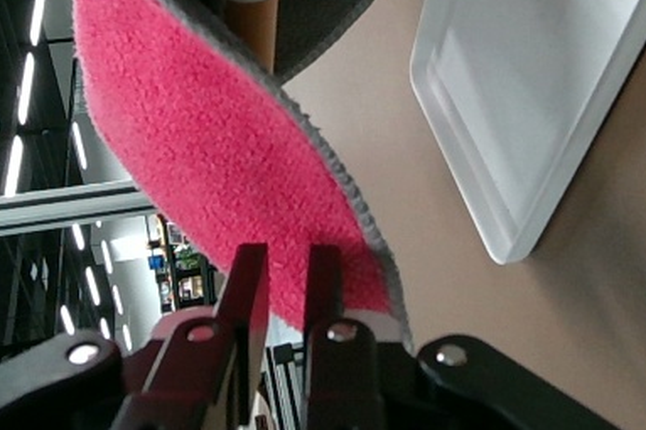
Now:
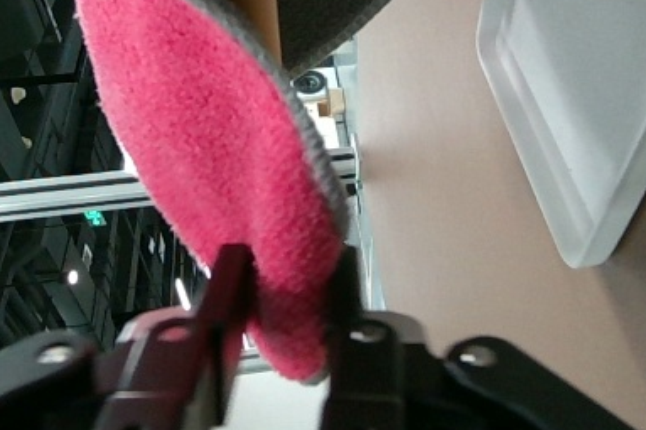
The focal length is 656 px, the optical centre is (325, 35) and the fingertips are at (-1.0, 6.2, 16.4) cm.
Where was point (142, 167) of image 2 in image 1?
[152, 188]
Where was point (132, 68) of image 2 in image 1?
[148, 99]
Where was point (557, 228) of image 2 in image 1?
[485, 231]
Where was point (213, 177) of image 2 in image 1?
[224, 192]
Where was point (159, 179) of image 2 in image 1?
[170, 197]
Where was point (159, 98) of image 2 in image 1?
[179, 123]
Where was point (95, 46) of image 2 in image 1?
[104, 82]
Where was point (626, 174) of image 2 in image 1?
[546, 186]
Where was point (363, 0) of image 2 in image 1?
[317, 38]
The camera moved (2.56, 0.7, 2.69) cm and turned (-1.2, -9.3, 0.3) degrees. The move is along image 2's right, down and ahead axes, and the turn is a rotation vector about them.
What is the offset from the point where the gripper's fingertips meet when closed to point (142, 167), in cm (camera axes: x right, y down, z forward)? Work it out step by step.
Match in image 1: (152, 188)
Lens distortion: small
With the camera's turn undone = (152, 188) rotated by (1.2, 9.3, -0.3) degrees = (263, 170)
Disparity in x = 263 - 142 = 121 px
Pixels from centre = 263 - 325 = -62 px
Depth = (focal length × move right - pixels from centre × move ahead) / disparity = (656 × 2.56 - (-62) × 2.69) / 121 = (1679.36 - (-166.78)) / 121 = 1846.14 / 121 = 15.3 cm
Right of the camera = (x - centre x) × depth / focal length = (142 - 325) × 15.3 / 656 = -4.3 cm
Down from the camera = (y - centre y) × depth / focal length = (167 - 35) × 15.3 / 656 = 3.1 cm
From the fingertips = (right, down, depth) - fingertips = (-4.3, 3.1, 15.3) - (-1.0, 6.2, 16.4) = (-3.3, -3.1, -1.1) cm
Between the fingers? no
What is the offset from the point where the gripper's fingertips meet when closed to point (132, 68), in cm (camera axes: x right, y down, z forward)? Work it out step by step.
Match in image 1: (148, 99)
Lens distortion: small
With the camera's turn undone = (148, 99) rotated by (1.2, 9.3, -0.3) degrees = (259, 84)
Disparity in x = 259 - 132 = 127 px
Pixels from centre = 259 - 325 = -66 px
Depth = (focal length × move right - pixels from centre × move ahead) / disparity = (656 × 2.56 - (-66) × 2.69) / 127 = (1679.36 - (-177.54)) / 127 = 1856.9 / 127 = 14.6 cm
Right of the camera = (x - centre x) × depth / focal length = (132 - 325) × 14.6 / 656 = -4.3 cm
Down from the camera = (y - centre y) × depth / focal length = (68 - 35) × 14.6 / 656 = 0.7 cm
From the fingertips = (right, down, depth) - fingertips = (-4.3, 0.7, 14.6) - (-1.0, 6.2, 16.4) = (-3.3, -5.5, -1.8) cm
Between the fingers? no
